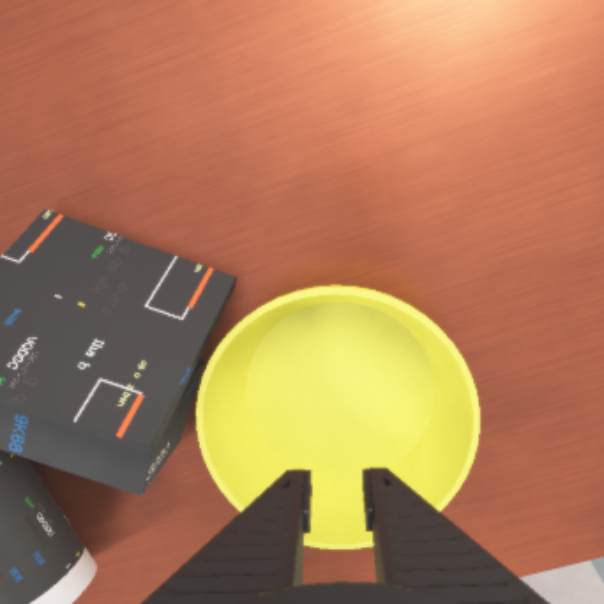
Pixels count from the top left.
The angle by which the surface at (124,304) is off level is 51 degrees.
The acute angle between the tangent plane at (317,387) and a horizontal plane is 0 degrees.
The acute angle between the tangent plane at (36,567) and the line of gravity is 39 degrees.
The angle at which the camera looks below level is 76 degrees.
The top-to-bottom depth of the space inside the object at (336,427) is 4.4 cm.
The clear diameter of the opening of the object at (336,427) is 13.8 cm.
